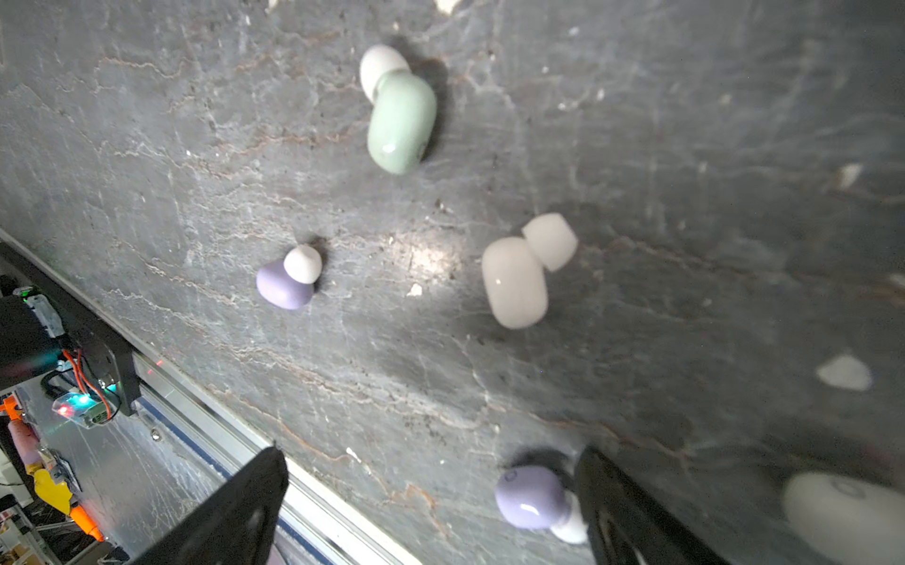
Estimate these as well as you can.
<question>Placing a thin print of this photo face up on a lightbox and looking down, which side would the lilac oval charging case at (287, 293) appear on: right or left?</question>
<answer>Left</answer>
<question>If this photo were flipped vertically, which side would the lilac oval charging case at (287, 293) be on, left or right?</question>
<answer>Left</answer>
